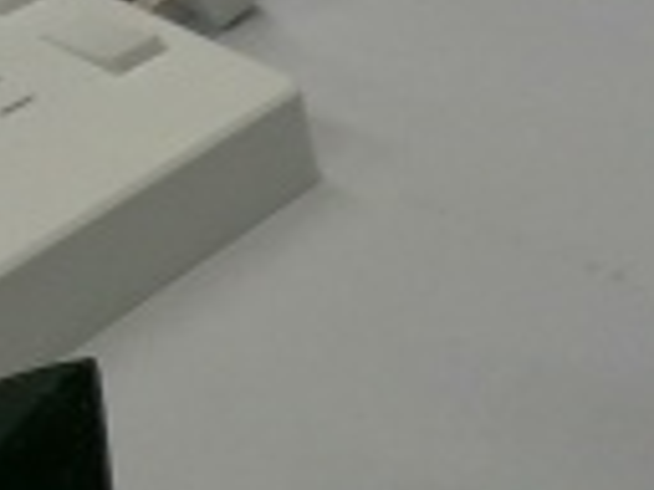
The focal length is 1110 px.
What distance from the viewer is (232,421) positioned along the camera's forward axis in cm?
20.0

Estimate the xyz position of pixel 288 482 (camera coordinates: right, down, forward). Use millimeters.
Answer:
(-6, 40, 187)

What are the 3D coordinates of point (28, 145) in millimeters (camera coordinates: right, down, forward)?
(-57, -19, 231)

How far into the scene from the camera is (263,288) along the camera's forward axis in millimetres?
227

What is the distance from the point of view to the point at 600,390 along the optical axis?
0.632ft

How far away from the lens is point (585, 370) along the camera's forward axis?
0.197 meters

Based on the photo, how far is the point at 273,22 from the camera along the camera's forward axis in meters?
0.312

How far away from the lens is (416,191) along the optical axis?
0.804 ft

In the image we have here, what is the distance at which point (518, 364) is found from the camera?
20.1cm

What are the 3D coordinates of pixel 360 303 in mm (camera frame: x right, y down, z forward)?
(7, 12, 219)

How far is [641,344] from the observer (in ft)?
0.657

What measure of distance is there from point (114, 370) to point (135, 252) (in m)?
0.023

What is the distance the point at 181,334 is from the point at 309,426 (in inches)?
1.45

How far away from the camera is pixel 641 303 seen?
0.683 ft

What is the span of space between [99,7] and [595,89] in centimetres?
11.8
